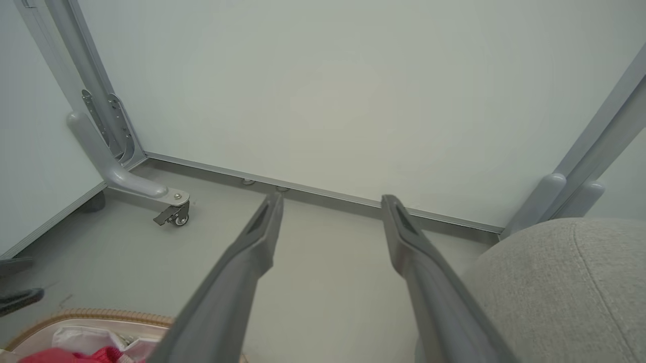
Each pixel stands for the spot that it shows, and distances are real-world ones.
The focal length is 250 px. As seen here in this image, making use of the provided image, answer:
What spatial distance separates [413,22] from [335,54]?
0.124 meters

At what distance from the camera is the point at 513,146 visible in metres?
0.424

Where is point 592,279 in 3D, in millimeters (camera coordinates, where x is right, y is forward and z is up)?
(198, 172, -73)

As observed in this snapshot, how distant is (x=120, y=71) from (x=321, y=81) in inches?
18.24

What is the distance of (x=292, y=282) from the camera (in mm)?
494

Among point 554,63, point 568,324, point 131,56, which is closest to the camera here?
point 568,324

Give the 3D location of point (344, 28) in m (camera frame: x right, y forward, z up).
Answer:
(0.034, 0.380, 0.235)

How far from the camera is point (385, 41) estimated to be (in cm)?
37.7

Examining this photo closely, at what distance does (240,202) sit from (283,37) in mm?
419

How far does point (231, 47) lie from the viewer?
17.38 inches

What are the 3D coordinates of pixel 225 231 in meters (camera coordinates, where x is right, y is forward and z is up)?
(-0.230, 0.583, -0.120)

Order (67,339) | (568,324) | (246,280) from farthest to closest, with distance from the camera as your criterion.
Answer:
(67,339)
(568,324)
(246,280)

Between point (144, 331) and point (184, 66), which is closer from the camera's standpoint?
point (144, 331)

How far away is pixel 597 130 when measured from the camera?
1.230 ft

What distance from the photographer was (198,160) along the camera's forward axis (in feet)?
2.104

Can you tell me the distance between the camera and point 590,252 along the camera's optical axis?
189mm

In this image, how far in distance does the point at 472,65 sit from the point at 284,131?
1.150 feet

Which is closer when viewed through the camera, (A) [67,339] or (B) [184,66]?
(A) [67,339]

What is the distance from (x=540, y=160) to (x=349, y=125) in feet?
1.125

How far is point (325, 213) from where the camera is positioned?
0.644 meters

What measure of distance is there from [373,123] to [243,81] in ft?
0.858

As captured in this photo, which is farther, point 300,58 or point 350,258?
point 350,258

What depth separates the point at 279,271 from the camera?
512 millimetres
